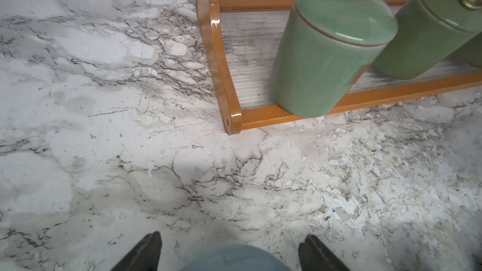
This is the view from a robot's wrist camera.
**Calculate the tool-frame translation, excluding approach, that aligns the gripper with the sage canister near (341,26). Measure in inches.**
Right: 3 inches; up: 4 inches.

